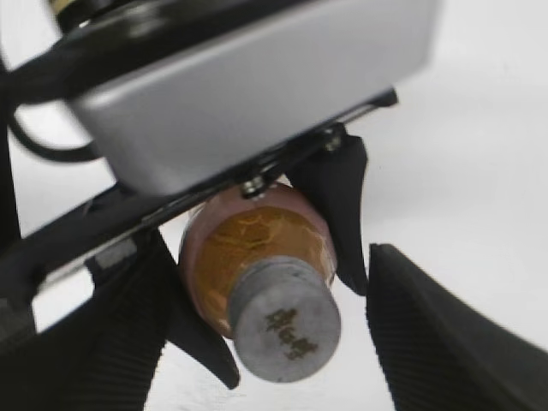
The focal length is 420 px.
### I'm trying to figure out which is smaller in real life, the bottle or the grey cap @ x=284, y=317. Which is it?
grey cap

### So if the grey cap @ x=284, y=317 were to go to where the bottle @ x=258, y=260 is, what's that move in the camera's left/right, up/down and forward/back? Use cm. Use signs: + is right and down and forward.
[-0.7, -1.1, 1.6]

